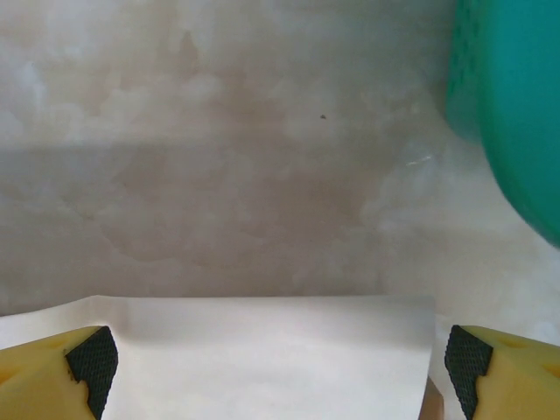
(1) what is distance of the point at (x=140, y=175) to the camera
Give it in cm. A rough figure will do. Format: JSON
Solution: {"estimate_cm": 16}
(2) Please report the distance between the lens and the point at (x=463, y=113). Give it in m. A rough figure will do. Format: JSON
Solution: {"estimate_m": 0.13}
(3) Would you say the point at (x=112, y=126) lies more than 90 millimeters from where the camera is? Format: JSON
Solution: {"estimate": true}
